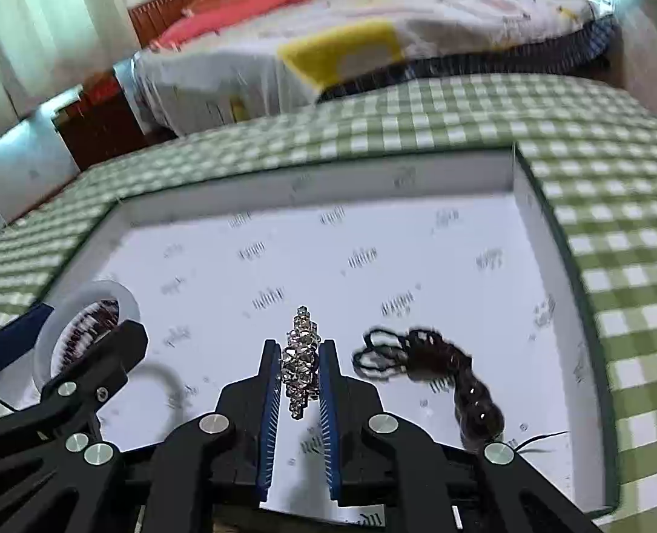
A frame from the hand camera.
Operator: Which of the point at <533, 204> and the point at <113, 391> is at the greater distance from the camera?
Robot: The point at <533, 204>.
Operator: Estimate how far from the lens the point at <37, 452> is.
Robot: Approximately 6.1 centimeters.
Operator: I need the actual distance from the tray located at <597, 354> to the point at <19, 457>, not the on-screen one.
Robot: Approximately 17.8 centimeters.
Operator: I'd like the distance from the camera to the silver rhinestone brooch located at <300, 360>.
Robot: Approximately 12.6 centimeters.
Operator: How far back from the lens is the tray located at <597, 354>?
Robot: Approximately 10.5 centimeters.
